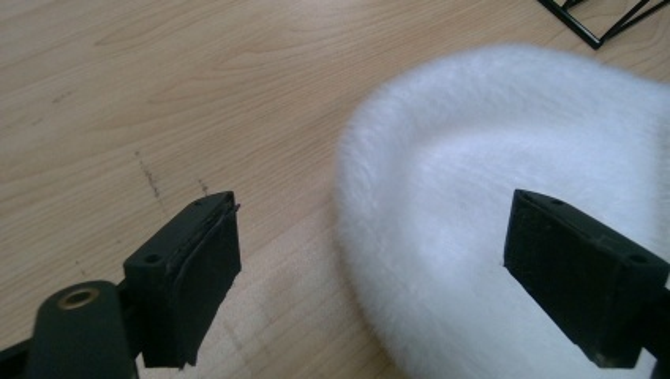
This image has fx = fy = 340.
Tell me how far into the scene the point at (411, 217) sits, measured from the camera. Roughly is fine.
17 cm

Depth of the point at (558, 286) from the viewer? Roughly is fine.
8 cm

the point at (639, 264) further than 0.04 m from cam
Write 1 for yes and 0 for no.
1

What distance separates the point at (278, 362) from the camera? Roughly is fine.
14 cm

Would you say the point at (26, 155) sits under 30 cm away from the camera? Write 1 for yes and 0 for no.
1

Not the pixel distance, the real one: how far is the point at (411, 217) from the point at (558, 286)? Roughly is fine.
9 cm

